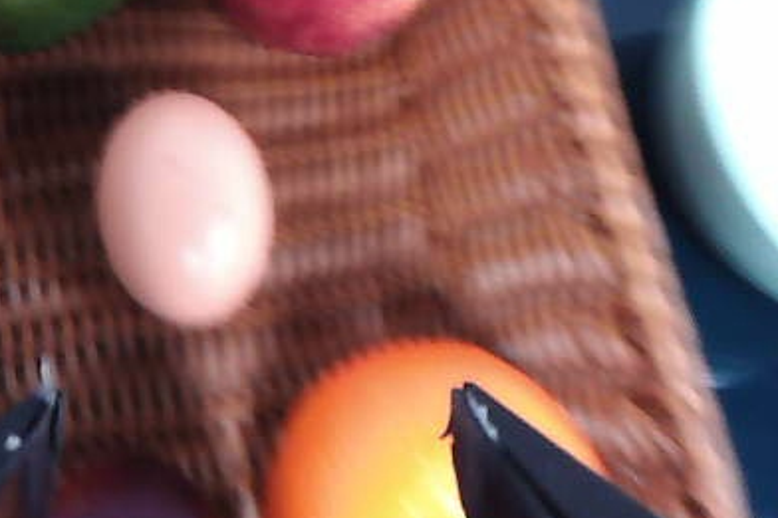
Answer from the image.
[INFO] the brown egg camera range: 21.6 cm
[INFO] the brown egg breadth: 4.4 cm
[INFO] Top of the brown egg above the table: 5.1 cm
